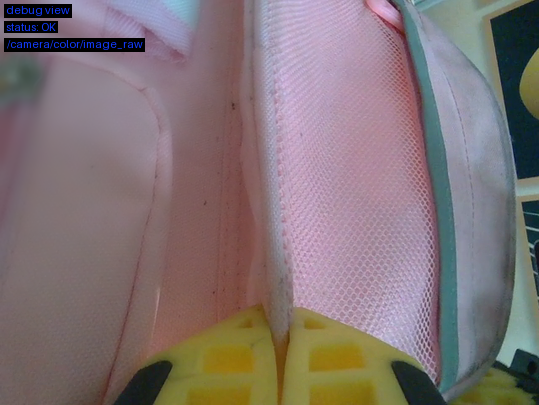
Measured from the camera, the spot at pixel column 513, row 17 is 60.5 centimetres away.
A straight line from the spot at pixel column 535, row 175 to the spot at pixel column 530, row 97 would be 14.0 centimetres long.
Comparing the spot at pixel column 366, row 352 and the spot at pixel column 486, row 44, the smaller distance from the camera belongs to the spot at pixel column 366, row 352.
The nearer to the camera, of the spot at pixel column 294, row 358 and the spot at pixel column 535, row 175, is the spot at pixel column 294, row 358.
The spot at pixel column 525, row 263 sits 60.8 centimetres from the camera.
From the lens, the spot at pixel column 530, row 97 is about 59.3 centimetres away.
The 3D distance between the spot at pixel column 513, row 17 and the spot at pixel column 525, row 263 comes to 45.0 centimetres.
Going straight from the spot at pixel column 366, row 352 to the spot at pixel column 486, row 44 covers 76.9 centimetres.
